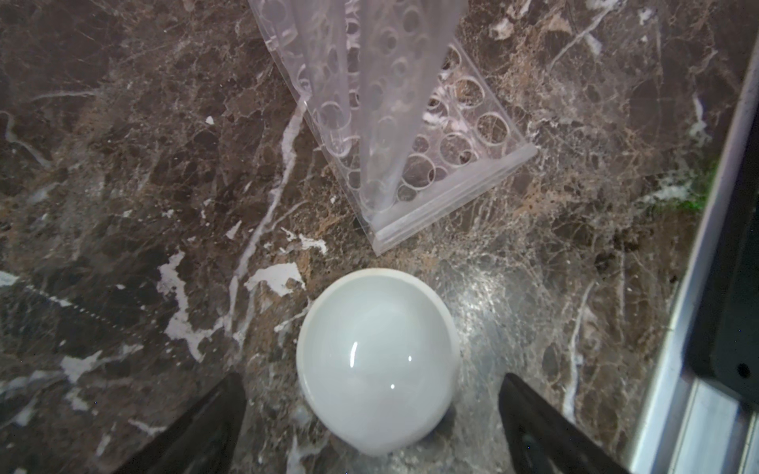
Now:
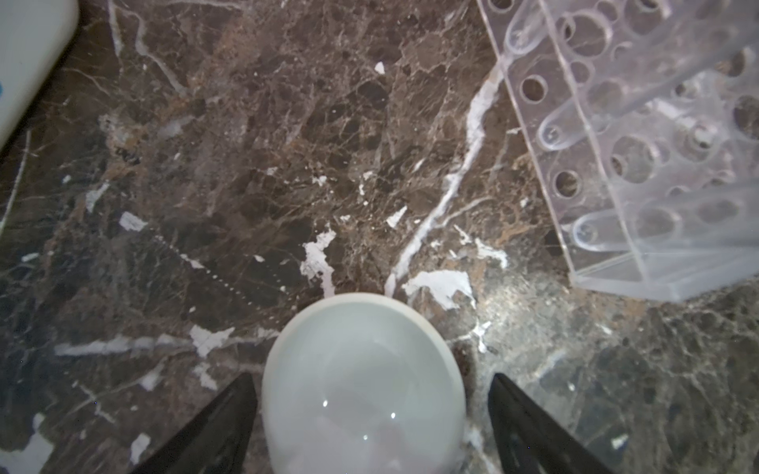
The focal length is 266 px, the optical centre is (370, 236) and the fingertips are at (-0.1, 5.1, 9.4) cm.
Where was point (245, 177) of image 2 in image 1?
[104, 222]
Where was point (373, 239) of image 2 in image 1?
[216, 251]
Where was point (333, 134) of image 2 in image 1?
[177, 176]
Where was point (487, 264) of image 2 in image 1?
[310, 252]
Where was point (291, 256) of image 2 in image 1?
[148, 279]
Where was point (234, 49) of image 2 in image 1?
[90, 125]
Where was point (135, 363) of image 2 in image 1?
[10, 403]
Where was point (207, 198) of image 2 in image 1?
[72, 245]
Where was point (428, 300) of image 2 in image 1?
[266, 291]
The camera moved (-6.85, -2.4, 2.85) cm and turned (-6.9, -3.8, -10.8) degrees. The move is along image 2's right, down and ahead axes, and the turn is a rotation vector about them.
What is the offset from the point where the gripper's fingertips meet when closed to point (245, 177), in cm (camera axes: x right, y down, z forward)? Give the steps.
Match in image 1: (104, 222)
Lens distortion: small
With the camera's turn undone = (104, 222) rotated by (6.9, 3.8, 10.8) degrees = (141, 145)
Shift in x = 141 − 245 = -104 px
Pixels from centre = 141 − 370 = -229 px
Depth = (focal length × move right − pixels from centre × move ahead) ÷ shift = (266 × (-6.85) − (-229) × 2.85) ÷ (-104) = (-1822.1 − (-652.65)) ÷ (-104) = -1169.45 ÷ (-104) = 11.2 cm
Right of the camera ≈ -5.2 cm
Down from the camera ≈ -2.3 cm
From the fingertips = (right, down, depth) − fingertips = (-5.2, -2.3, 11.2) − (-0.1, 5.1, 9.4) = (-5.1, -7.4, 1.8) cm
If I closed now, would that point be between the fingertips? no
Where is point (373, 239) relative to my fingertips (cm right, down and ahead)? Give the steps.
Match in image 1: (216, 251)
Lens distortion: small
With the camera's turn undone = (216, 251) rotated by (6.9, 3.8, 10.8) degrees = (241, 192)
Shift in x = 241 − 373 = -132 px
Pixels from centre = 241 − 370 = -129 px
Depth = (focal length × move right − pixels from centre × move ahead) ÷ shift = (266 × (-6.85) − (-129) × 2.85) ÷ (-132) = (-1822.1 − (-367.65)) ÷ (-132) = -1454.45 ÷ (-132) = 11.0 cm
Right of the camera = (x − centre x) × depth ÷ focal length = (373 − 370) × 11.0 ÷ 266 = 0.1 cm
Down from the camera = (y − centre y) × depth ÷ focal length = (239 − 236) × 11.0 ÷ 266 = 0.1 cm
From the fingertips = (right, down, depth) − fingertips = (0.1, 0.1, 11.0) − (-0.1, 5.1, 9.4) = (0.2, -5.0, 1.6) cm
If I closed now, would that point be between the fingertips? no
